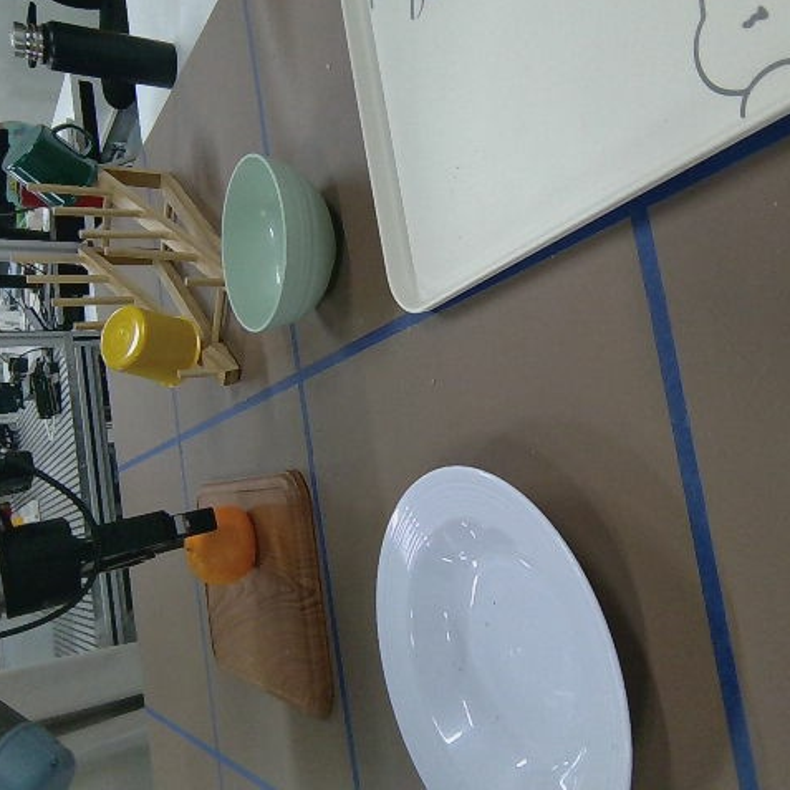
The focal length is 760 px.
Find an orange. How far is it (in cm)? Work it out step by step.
Position in the image: (219, 557)
Edge pixels: (195, 575), (250, 520)
Size in the image = √((250 − 195)² + (575 − 520)²) = 78 px
Real size ≈ 7.1 cm
Depth = focal length × real size / size in the image = 760 × 7.1 / 78 = 69.2 cm
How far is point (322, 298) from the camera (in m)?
0.62
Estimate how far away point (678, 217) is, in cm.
33.3
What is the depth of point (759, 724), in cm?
31.8
